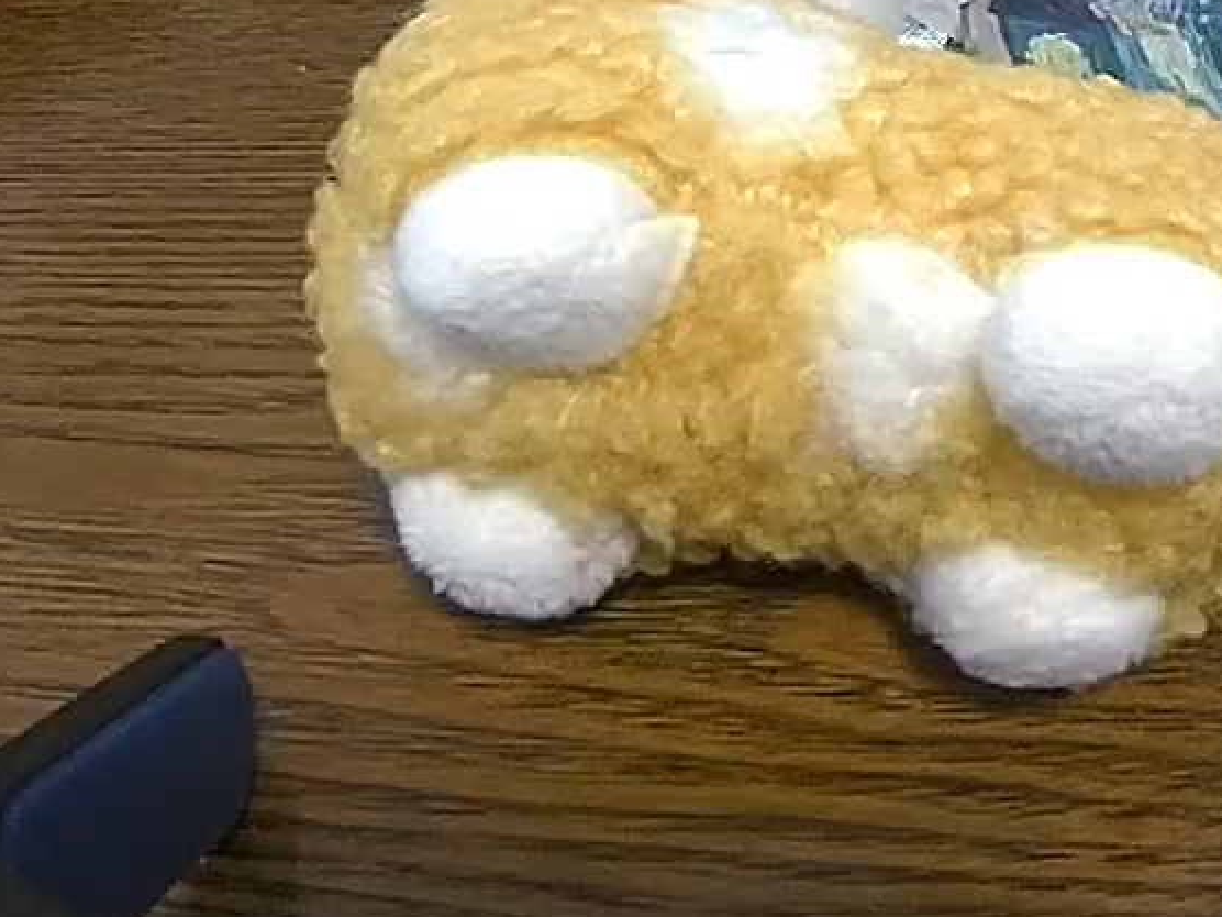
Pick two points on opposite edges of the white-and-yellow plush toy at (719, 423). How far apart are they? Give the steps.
Physical size ≈ 6.9 cm
Edge pixels: (542, 618), (1041, 73)
Size in the image = √((1041 - 542)² + (618 - 73)²) = 739 px
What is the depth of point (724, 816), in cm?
14.9
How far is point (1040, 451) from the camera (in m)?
0.131
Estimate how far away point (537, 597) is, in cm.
15.4
